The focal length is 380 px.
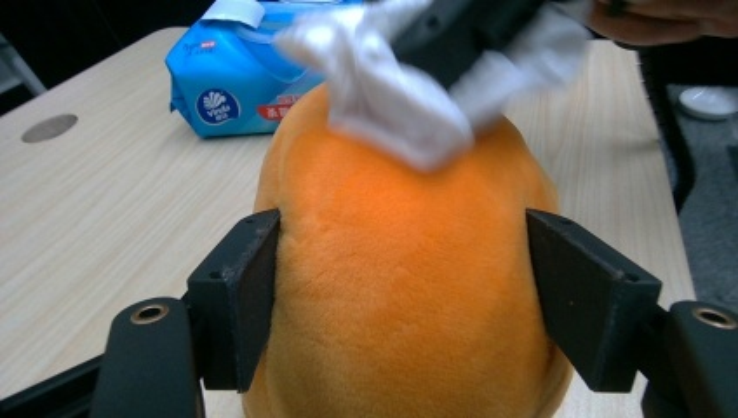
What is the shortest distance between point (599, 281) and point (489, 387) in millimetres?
32

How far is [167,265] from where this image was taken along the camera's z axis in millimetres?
225

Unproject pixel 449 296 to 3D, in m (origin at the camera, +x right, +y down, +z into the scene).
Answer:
(0.019, 0.021, 0.090)

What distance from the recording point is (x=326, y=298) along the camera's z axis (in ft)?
0.25

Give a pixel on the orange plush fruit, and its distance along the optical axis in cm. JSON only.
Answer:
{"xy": [409, 288], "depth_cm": 7.5}

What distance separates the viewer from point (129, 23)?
3.975ft

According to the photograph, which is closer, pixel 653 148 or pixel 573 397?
pixel 573 397

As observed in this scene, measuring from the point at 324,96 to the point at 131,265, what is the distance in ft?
0.65

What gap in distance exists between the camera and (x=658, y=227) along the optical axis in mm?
205

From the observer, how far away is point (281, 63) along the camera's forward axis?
0.27 metres

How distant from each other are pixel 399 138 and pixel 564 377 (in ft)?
0.23

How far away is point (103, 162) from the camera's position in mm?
312

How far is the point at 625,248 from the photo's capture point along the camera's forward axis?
19.8cm

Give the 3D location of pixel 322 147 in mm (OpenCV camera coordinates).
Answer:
(-11, -14, 88)

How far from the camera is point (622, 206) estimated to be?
0.22 m

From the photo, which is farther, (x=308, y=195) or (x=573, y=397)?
(x=573, y=397)

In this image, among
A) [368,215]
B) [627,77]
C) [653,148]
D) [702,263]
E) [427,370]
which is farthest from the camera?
[702,263]

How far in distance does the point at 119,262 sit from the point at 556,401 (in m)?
0.24
